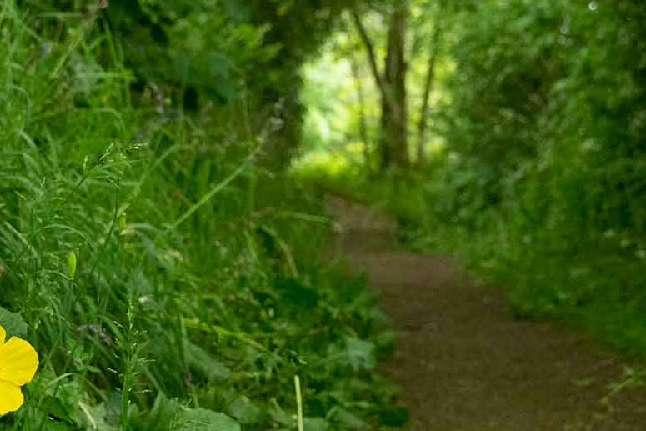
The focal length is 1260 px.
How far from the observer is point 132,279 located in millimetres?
2922

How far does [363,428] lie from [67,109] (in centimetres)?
127

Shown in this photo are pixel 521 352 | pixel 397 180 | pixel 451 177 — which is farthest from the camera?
pixel 397 180

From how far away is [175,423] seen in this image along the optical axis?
7.12ft

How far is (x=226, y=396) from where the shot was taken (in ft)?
10.2

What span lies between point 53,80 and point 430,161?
48.2 ft

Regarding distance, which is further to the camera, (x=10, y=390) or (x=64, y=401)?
(x=64, y=401)

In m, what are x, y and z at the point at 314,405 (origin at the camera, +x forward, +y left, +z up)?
(3.34, 0.02, -0.51)

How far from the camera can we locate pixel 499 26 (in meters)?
11.1

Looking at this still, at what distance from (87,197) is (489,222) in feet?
28.0

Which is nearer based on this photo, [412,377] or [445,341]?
[412,377]

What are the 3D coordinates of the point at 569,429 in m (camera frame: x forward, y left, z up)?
(4.16, -0.82, -0.71)

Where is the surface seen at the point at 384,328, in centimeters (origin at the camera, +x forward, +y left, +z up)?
(580, -29, -52)

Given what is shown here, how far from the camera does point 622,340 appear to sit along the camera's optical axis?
5485 mm

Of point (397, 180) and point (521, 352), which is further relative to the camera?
point (397, 180)

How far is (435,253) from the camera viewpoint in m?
11.6

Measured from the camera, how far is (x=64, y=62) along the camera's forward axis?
13.2 ft

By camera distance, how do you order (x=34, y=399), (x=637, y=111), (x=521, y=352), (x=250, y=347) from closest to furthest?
(x=34, y=399) → (x=250, y=347) → (x=521, y=352) → (x=637, y=111)

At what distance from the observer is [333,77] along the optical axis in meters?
32.4

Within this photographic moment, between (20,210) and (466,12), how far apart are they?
10.1 meters

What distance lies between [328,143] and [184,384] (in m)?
26.9

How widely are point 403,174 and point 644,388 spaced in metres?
13.2

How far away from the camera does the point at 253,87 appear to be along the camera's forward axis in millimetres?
8424
